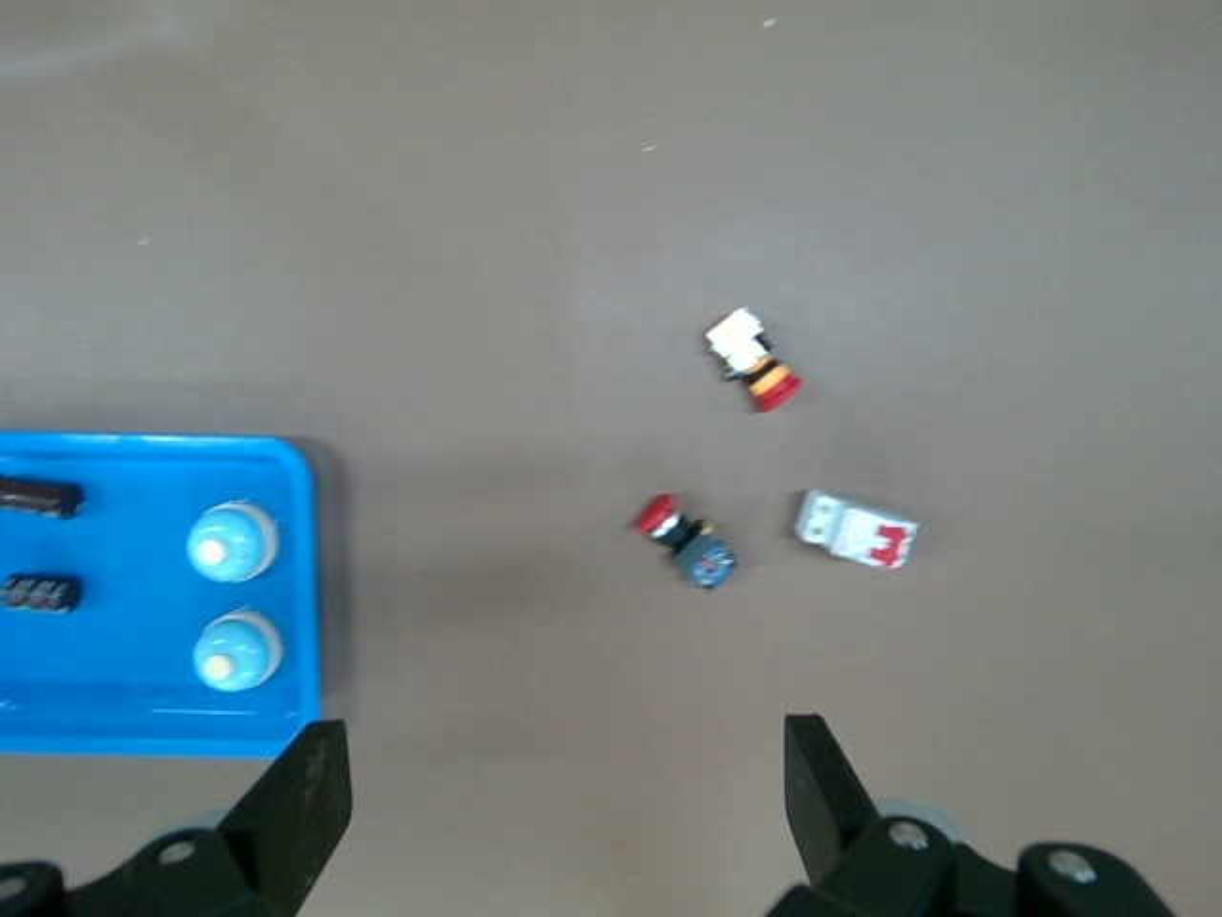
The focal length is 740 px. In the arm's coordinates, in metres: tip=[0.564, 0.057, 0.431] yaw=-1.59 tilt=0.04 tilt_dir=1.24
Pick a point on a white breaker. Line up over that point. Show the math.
White breaker: pixel (858, 530)
Going straight down, the gripper lands at: (620, 480)
Gap right in the image ≈ 0.172 m
Gap up in the image ≈ -0.030 m
Image right, in the arm's axes = (cos(yaw), sin(yaw)) = (cos(-1.59), sin(-1.59)) = (-0.019, -1.000)
Image up, in the arm's axes = (-sin(yaw), cos(yaw)) = (1.000, -0.019)
Move = gap right · image right + gap up · image up = 0.172 · (-0.019, -1.000) + (-0.030) · (1.000, -0.019) = (-0.033, -0.171) m
Target = tip + move = (0.564, 0.057) + (-0.033, -0.171) = (0.531, -0.114) m
Distance to move = √((-0.033)² + (-0.171)²) = 0.174 m
Lined up before moving (within 0.02 m)? 0.174 ≥ 0.02, so no
